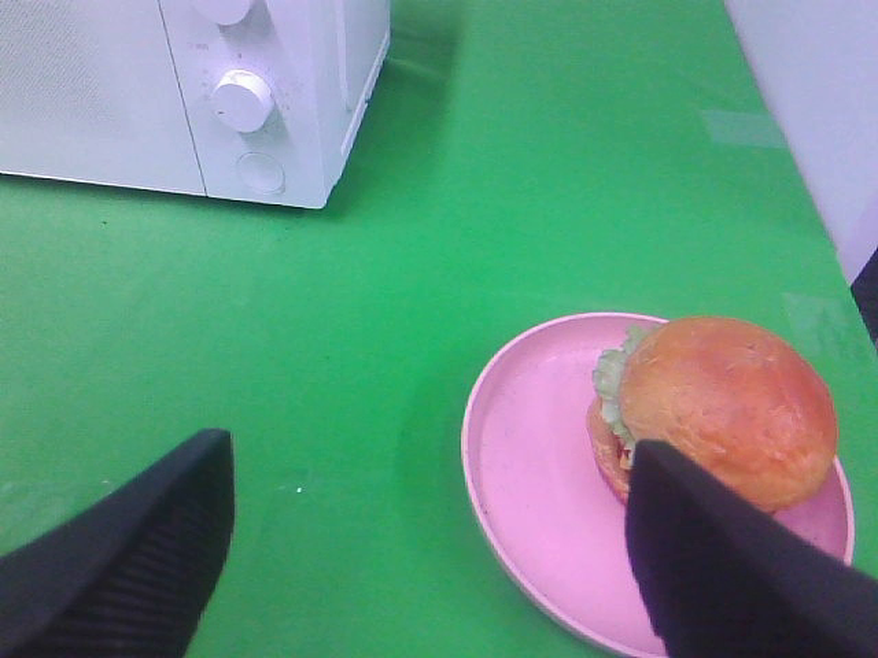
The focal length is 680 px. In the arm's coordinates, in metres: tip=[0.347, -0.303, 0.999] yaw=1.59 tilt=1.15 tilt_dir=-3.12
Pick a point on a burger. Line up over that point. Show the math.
Burger: at (720, 403)
Where the gripper would land: below the image
Error right in the image ≈ 0.130 m
Error up in the image ≈ 0.124 m
Image right, in the arm's axes = (cos(yaw), sin(yaw)) = (cos(1.59), sin(1.59)) = (-0.019, 1.000)
Image up, in the arm's axes = (-sin(yaw), cos(yaw)) = (-1.000, -0.019)
Move = error right × image right + error up × image up = 0.130 × (-0.019, 1.000) + 0.124 × (-1.000, -0.019) = (-0.126, 0.128) m
New position = tip + move = (0.347, -0.303) + (-0.126, 0.128) = (0.221, -0.175) m
Distance to move = √((-0.126)² + 0.128²) = 0.180 m
Lined up to begin with (within 0.02 m)? 0.180 ≥ 0.02, so no
